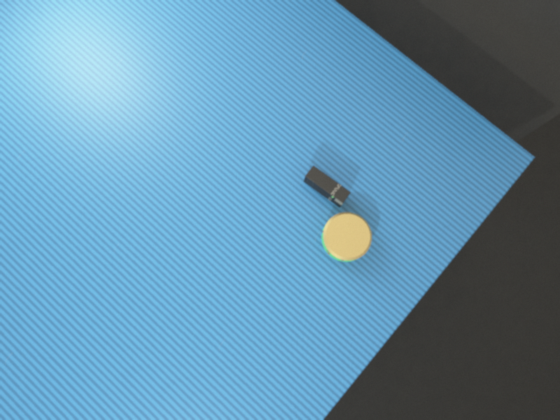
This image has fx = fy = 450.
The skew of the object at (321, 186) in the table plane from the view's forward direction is 58 degrees.
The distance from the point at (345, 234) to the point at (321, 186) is 9.2 centimetres.
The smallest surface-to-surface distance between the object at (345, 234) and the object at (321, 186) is 1.4 centimetres.
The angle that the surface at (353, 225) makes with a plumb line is 90 degrees.
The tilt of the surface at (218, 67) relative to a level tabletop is 0 degrees.
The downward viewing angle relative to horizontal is 78 degrees.
